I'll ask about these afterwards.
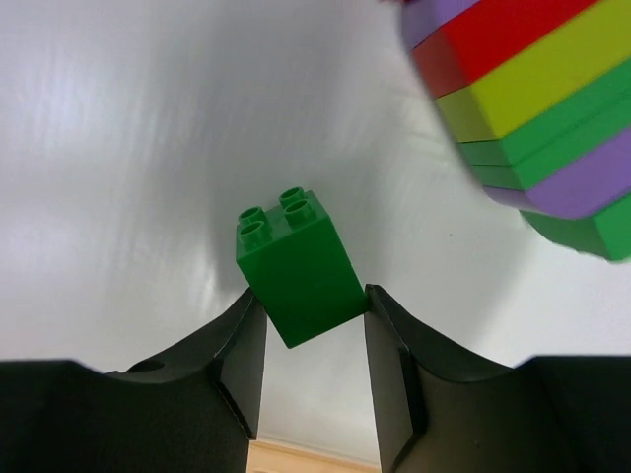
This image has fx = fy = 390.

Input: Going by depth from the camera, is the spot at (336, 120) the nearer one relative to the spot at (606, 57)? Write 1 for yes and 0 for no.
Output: 0
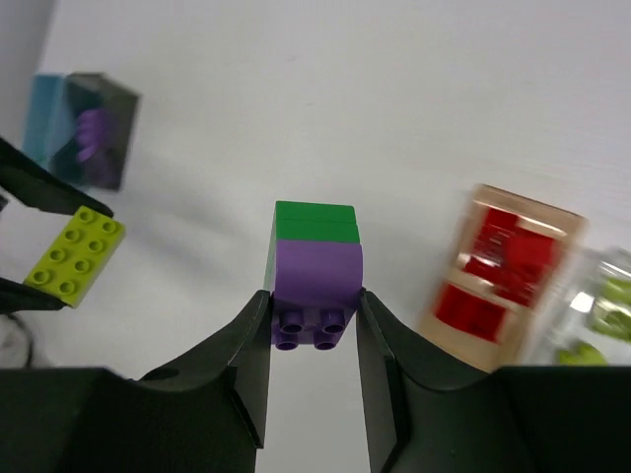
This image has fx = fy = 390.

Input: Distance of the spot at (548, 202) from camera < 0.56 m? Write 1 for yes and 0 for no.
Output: 1
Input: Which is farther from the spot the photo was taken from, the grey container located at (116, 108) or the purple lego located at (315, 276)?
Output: The grey container
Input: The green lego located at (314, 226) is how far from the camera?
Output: About 0.146 m
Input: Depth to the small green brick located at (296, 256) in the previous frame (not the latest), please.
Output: About 0.121 m
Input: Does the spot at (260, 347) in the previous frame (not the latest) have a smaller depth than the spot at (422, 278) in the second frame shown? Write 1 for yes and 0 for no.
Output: 1
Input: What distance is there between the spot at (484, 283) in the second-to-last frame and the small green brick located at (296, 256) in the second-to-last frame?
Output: About 0.107 m
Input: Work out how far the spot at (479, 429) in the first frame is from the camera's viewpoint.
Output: About 0.052 m
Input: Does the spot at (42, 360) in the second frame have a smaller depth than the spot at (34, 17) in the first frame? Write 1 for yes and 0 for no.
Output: 0
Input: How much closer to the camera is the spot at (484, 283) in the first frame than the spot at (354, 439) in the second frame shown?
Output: 0.221 m
